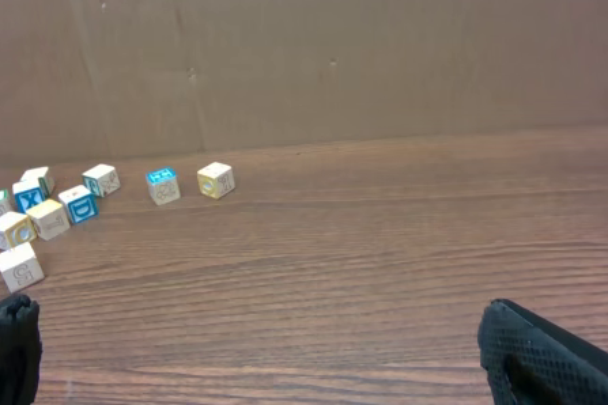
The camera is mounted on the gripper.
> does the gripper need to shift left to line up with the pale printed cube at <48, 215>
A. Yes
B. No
A
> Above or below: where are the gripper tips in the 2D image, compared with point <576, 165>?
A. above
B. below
B
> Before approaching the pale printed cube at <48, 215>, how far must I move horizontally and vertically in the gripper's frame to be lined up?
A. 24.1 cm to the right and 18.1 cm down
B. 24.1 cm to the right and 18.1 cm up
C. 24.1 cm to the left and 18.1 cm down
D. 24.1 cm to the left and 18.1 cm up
C
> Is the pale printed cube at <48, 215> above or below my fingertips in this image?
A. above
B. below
A
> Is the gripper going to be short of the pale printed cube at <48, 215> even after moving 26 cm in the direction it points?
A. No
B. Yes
B
